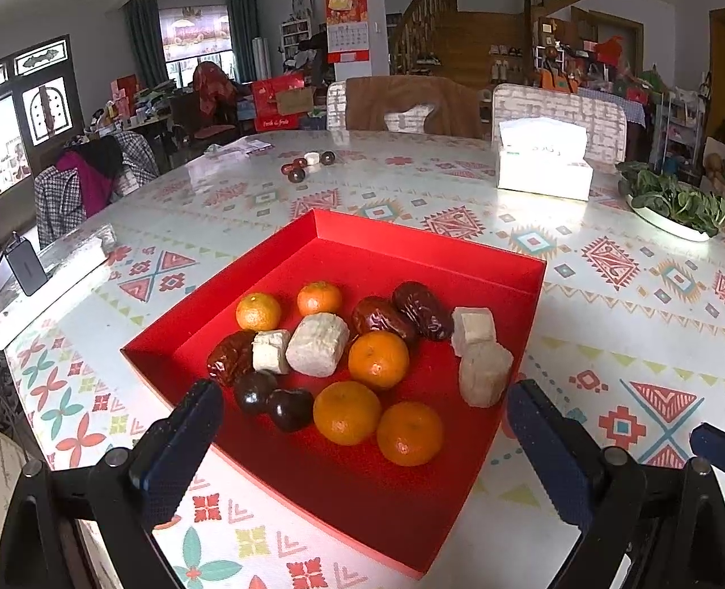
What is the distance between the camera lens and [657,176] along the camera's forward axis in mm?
357

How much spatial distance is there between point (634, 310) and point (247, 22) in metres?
7.392

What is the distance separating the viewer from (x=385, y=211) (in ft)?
1.345

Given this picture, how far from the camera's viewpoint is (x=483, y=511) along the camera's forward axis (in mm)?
143

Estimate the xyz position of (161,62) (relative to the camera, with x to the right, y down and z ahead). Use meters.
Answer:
(-3.142, -3.559, 3.835)

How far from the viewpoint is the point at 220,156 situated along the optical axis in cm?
73.9

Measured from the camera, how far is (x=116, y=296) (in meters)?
0.317

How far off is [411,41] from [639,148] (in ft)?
8.964

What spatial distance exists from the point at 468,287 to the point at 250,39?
7.268 metres

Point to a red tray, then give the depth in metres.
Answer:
(368, 251), 0.334 metres

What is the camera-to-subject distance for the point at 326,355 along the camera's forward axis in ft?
0.667

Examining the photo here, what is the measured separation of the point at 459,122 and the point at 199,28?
6.037 meters

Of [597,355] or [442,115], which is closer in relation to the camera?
[597,355]

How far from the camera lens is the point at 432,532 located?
0.136m

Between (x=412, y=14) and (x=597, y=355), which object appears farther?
(x=412, y=14)

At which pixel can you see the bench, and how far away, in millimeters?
[623,296], 253 millimeters

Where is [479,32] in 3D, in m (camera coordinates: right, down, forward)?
(1.348, -2.996, 3.001)

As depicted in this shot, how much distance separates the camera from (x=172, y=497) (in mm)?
65

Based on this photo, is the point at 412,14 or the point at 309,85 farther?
the point at 412,14
